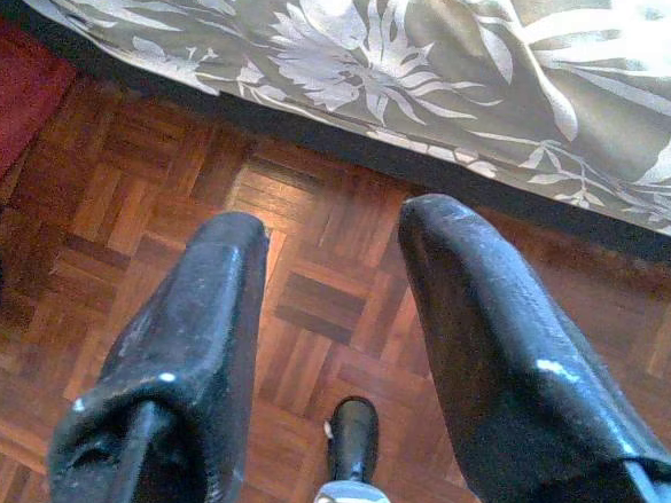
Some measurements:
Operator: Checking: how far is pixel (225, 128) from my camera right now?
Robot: 0.767 m
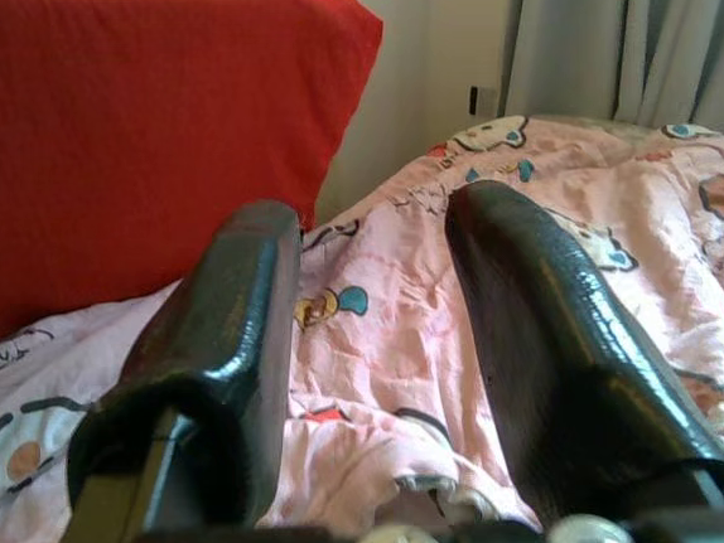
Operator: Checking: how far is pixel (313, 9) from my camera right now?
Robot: 0.543 m
